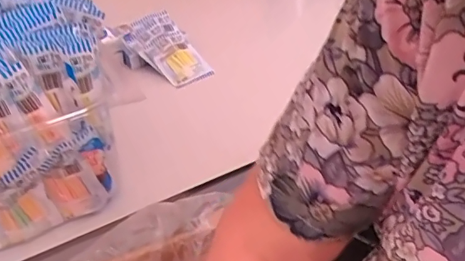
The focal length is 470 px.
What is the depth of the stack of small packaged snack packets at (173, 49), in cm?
72.4
